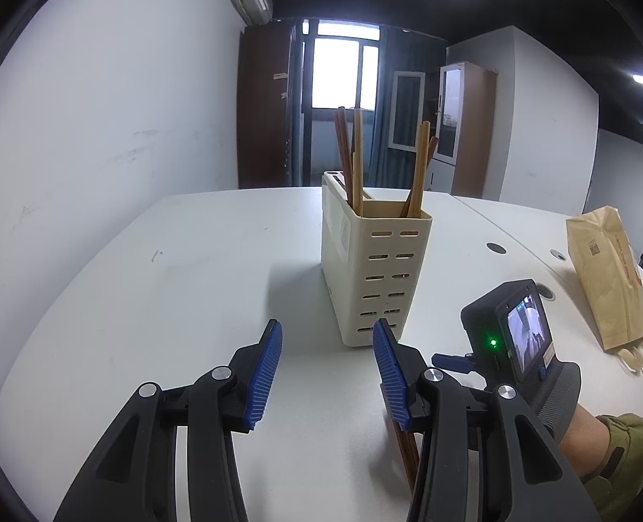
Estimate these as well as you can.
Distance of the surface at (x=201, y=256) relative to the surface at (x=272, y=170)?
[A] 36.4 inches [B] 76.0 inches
B

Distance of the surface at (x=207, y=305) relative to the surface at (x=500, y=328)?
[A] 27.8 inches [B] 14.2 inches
B

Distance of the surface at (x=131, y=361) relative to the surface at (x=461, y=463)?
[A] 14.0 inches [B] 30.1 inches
A

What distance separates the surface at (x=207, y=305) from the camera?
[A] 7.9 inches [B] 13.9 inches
B

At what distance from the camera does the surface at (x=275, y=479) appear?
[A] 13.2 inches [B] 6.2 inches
B

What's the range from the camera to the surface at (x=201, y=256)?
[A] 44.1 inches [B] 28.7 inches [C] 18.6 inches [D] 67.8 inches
C

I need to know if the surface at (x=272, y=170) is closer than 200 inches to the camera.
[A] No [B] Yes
B

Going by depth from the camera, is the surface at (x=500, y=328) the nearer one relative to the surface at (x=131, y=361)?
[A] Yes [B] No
A

